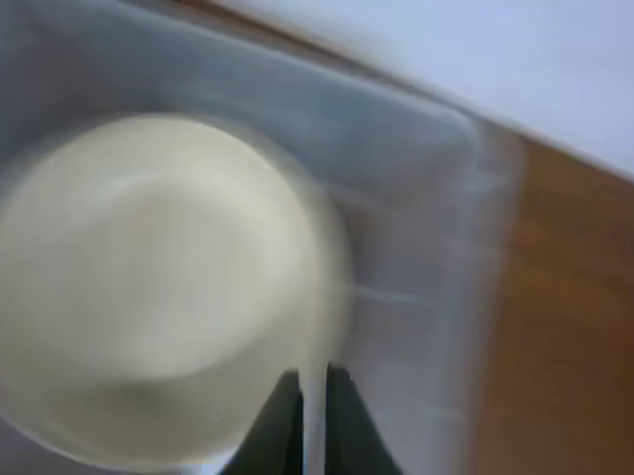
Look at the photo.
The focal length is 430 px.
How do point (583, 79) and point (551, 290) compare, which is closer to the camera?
point (583, 79)

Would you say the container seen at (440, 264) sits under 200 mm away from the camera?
nope

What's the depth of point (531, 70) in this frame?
333 mm

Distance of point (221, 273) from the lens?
303 mm

